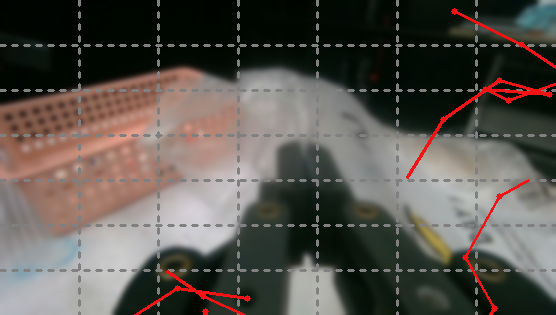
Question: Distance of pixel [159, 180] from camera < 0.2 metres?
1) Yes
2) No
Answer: 2

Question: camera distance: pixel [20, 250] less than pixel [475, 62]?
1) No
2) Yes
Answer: 2

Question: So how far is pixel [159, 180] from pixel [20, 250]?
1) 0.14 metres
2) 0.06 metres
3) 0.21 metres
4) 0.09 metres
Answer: 1

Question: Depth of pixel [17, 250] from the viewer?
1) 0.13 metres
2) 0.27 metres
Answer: 2

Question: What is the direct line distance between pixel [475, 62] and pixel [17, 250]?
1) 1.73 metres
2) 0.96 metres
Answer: 1

